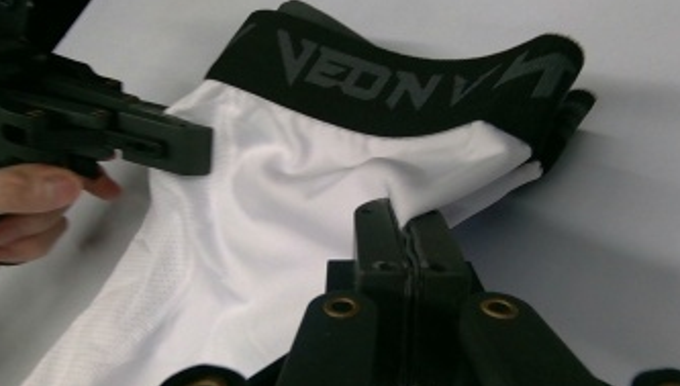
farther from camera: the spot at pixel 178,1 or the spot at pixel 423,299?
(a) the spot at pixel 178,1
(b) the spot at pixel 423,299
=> a
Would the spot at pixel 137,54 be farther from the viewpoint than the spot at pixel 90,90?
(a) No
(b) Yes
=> b
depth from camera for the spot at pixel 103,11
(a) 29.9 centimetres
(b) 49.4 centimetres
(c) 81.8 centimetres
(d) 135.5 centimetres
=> b
